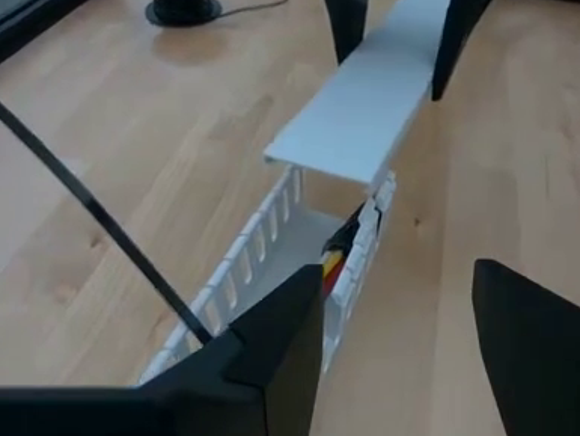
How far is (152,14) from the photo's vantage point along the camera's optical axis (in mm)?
445

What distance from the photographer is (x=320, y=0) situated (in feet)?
1.536

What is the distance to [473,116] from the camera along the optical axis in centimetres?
34.0

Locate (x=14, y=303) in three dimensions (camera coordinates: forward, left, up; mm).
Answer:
(248, 129, -40)

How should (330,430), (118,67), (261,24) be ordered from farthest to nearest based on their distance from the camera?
(261,24), (118,67), (330,430)

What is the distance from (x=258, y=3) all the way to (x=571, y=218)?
1.127 feet

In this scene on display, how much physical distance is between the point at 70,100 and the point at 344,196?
0.211 meters

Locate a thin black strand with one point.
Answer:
[47, 153]

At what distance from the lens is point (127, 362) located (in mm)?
225

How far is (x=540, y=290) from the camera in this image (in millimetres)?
84

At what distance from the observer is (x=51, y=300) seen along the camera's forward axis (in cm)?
24.8

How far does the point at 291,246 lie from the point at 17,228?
14.8 cm

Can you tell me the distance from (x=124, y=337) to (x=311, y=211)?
113 mm

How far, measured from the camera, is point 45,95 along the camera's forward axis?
1.192 ft

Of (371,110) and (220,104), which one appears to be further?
(220,104)

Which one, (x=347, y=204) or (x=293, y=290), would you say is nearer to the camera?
(x=293, y=290)

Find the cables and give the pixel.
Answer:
(347, 234)

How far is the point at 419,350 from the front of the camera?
221 millimetres

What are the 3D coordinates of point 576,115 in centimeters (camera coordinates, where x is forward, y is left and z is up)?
(34.0, -21.5, 7.7)
